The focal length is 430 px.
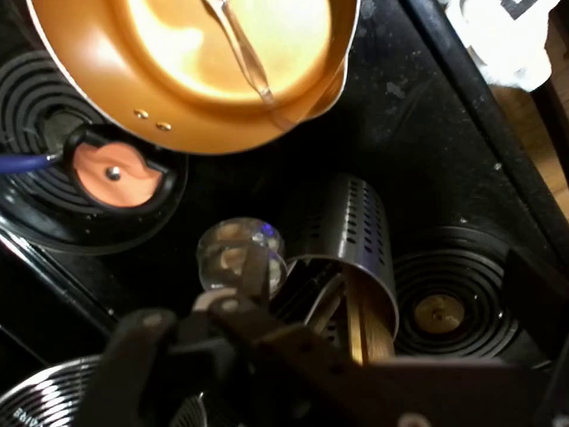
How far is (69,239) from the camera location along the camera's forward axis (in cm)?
55.9

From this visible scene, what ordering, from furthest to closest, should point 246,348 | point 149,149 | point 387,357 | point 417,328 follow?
point 417,328 > point 149,149 > point 387,357 > point 246,348

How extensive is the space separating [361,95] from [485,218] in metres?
0.19

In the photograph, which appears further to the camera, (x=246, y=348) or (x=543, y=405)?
(x=246, y=348)

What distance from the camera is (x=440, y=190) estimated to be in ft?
1.53

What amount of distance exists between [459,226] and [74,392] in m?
0.40

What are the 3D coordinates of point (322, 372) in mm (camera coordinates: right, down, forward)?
(7, 31, 84)

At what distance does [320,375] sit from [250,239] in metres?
0.20

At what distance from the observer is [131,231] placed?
541 mm

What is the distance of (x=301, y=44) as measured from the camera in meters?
0.42

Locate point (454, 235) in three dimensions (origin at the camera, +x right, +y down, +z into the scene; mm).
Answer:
(193, 24, 484)

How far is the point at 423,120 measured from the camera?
436 mm

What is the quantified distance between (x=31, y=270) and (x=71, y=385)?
30.5cm

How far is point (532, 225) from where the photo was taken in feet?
1.53

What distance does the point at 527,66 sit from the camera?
455mm

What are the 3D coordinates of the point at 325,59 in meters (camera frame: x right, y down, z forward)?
(0.039, -0.146, 0.409)

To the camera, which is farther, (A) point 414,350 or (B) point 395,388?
(A) point 414,350

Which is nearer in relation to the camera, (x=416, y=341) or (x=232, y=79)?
(x=232, y=79)

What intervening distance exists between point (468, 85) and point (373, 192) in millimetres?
140

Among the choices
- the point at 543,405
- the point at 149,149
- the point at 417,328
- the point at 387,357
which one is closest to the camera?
the point at 543,405

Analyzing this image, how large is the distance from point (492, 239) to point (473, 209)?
44 millimetres

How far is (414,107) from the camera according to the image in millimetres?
432

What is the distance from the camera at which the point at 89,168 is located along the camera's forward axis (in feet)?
1.08
